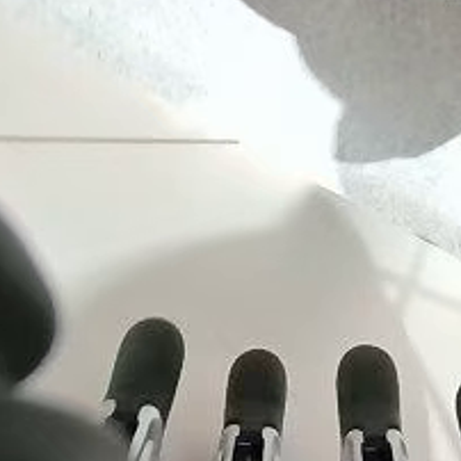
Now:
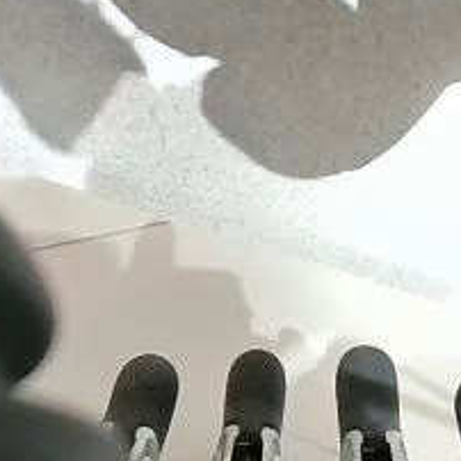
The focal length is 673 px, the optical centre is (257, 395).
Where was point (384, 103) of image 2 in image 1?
out of view
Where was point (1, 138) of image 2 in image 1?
[100, 30]
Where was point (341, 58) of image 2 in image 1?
[448, 2]
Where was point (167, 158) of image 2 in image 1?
[253, 79]
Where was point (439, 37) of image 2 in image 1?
out of view
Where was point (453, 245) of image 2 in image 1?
out of view
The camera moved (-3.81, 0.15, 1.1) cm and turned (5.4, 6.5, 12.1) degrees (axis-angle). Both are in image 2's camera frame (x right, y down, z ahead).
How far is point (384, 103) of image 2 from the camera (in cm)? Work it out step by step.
Same point in image 1: out of view, so can't triangulate
Depth by eye ≈ 49.1 cm
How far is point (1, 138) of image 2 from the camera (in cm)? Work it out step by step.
Same point in image 1: (100, 30)
Lens distortion: small
With the camera's turn undone = (100, 30) rotated by (-5.4, -6.5, -12.1) degrees = (-41, 144)
Shift in x = -41 - 1 = -42 px
Pixels from centre = -41 - 257 = -298 px
Depth = (focal length * move right - pixels from centre * move ahead) / shift = (673 * (-3.81) - (-298) * 1.1) / (-42) = (-2564.13 - (-327.8)) / (-42) = -2236.33 / (-42) = 53.2 cm
